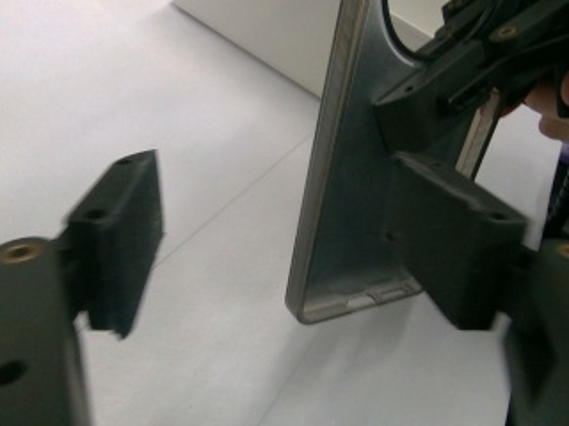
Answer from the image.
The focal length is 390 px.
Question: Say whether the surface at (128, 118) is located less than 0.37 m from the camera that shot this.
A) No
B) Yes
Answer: B)

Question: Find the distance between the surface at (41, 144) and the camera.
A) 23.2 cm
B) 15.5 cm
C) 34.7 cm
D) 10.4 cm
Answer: A)

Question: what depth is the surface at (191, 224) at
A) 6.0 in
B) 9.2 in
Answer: B)

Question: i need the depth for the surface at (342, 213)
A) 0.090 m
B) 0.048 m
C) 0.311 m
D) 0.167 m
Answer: D)

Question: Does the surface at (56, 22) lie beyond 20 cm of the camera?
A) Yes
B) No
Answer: A)

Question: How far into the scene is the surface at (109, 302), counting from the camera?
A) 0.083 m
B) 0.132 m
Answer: A)

